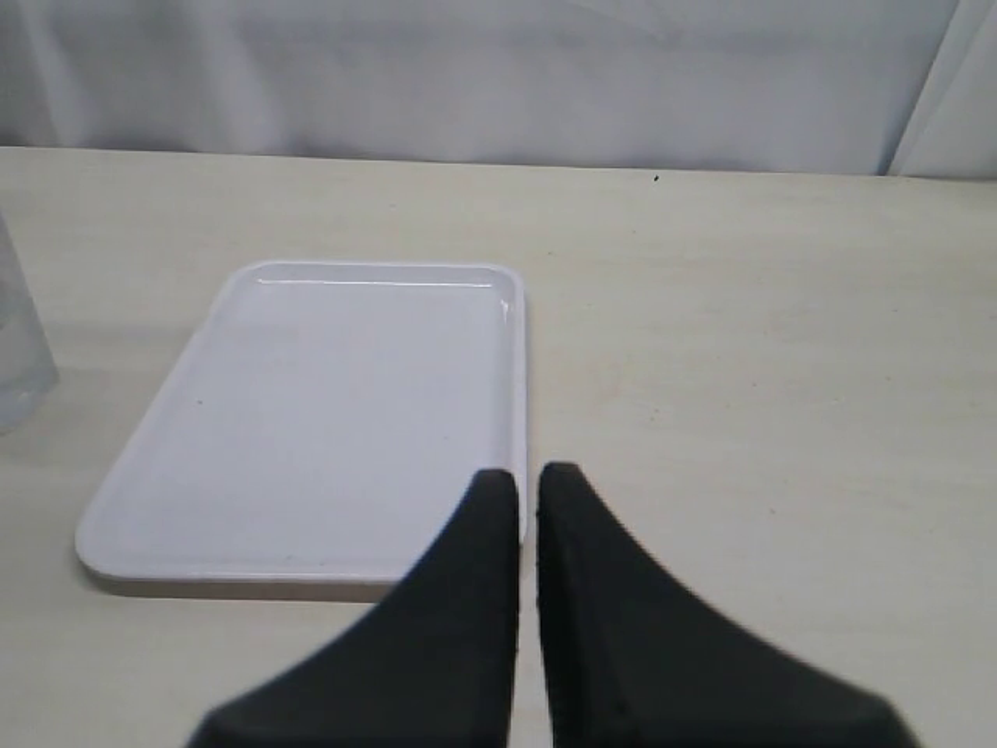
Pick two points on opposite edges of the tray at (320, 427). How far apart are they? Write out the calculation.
Physical size ≈ 20.0 cm
Edge pixels: (144, 420), (526, 426)
Size in the image = √((526 − 144)² + (426 − 420)²) = 382 px
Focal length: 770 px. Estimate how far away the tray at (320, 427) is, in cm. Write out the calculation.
Distance = focal length × physical size / size in the image = 770 × 20.0 / 382 = 40.3 cm
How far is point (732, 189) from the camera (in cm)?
69.7
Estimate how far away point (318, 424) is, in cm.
41.7
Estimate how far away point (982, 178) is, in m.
0.710
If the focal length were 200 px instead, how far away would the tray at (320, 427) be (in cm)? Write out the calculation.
Distance = focal length × physical size / size in the image = 200 × 20.0 / 382 = 10.5 cm
